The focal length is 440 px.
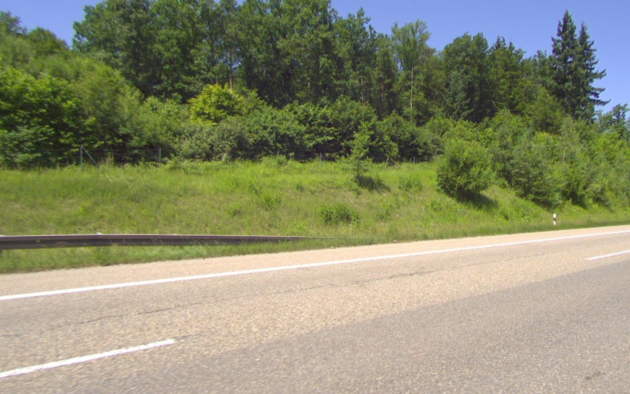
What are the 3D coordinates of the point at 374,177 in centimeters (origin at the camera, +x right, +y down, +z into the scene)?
(353, -109, 2622)

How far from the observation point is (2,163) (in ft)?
66.0

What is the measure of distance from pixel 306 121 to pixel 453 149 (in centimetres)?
1195

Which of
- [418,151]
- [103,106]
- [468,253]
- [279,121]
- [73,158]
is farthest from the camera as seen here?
[418,151]

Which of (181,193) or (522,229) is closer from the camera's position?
(181,193)

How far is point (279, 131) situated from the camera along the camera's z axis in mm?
30883

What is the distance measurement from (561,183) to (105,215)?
36.0 meters

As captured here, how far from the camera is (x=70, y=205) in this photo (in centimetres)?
1531

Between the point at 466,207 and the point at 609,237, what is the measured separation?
1069 cm

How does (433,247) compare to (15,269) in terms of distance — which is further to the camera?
(433,247)

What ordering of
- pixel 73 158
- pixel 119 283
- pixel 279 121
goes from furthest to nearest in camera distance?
pixel 279 121
pixel 73 158
pixel 119 283

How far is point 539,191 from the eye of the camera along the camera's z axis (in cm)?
3613

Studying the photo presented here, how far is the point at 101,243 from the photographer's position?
37.3 ft

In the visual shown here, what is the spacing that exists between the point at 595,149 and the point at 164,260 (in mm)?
53358

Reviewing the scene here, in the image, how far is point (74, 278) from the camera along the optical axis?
9096 mm

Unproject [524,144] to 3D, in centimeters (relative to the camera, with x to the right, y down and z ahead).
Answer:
(1741, -417, 3630)

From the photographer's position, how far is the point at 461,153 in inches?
1188

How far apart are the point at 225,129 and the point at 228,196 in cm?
1088

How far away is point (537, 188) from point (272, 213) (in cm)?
2580

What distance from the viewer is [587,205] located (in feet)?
134

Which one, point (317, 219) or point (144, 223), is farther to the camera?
point (317, 219)

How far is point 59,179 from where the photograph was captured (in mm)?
16337

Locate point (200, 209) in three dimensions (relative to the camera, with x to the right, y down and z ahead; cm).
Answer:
(-450, 48, 1770)
